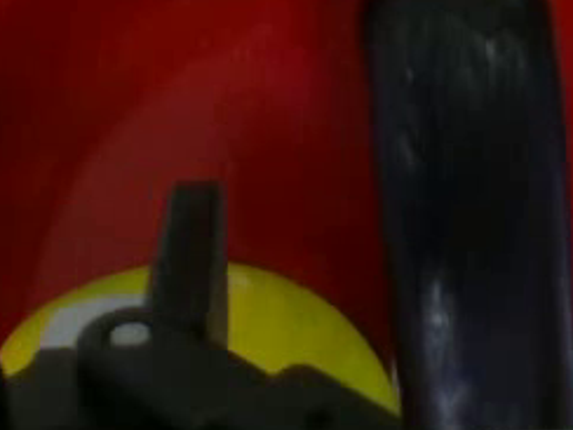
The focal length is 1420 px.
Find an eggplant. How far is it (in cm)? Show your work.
Position in the image: (473, 170)
Endpoints: (379, 199), (568, 182)
Span in the image = √((568 - 379)² + (199 - 182)²) = 190 px
Real span ≈ 3.5 cm
Distance from the camera = focal length × real span / span in the image = 1420 × 3.5 / 190 = 26.2 cm
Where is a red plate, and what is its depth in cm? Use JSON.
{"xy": [113, 24], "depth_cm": 29.4}
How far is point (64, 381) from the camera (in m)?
0.137
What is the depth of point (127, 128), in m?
0.298
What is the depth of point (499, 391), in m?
0.257
